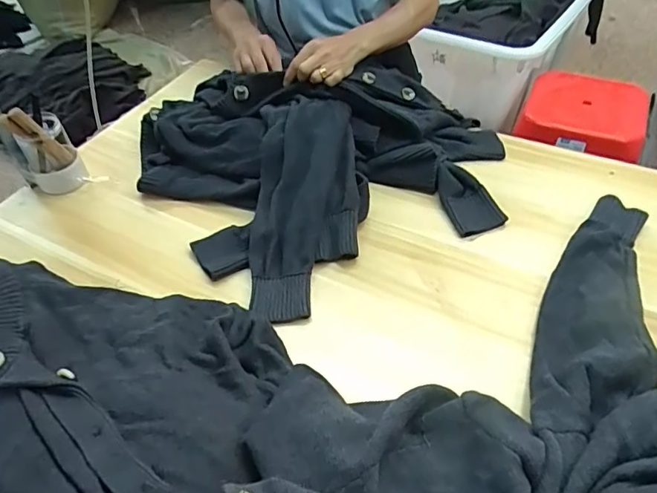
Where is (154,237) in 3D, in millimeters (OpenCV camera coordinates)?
(-273, -15, 782)

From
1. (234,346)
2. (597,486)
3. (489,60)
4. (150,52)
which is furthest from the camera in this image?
(150,52)

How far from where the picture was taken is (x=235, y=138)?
0.86m

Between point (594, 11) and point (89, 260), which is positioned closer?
point (89, 260)

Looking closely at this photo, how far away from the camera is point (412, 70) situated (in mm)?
1117

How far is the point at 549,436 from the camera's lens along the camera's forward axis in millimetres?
493

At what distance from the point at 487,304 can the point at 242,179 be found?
1.445 feet

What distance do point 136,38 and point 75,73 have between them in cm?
45.9

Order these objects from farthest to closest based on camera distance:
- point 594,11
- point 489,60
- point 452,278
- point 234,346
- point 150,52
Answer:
point 150,52
point 594,11
point 489,60
point 452,278
point 234,346

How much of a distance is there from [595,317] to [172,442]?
526 mm

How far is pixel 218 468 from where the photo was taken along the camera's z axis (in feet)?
1.56

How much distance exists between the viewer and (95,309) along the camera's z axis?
24.90 inches

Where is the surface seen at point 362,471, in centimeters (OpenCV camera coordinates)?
(3.0, 19.7, 43.5)

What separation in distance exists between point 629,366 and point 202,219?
620 millimetres

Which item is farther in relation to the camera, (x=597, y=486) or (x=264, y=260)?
(x=264, y=260)

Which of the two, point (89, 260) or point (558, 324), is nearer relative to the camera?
point (558, 324)

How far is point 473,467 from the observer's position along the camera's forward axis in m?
0.47

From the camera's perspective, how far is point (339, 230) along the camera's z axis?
2.411ft

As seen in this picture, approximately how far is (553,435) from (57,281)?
617 millimetres

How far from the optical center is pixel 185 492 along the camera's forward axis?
0.45 m

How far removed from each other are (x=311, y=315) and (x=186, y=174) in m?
0.36

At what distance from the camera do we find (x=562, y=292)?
2.199 feet

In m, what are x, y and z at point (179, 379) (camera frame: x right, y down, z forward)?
(-0.162, 0.144, 0.539)
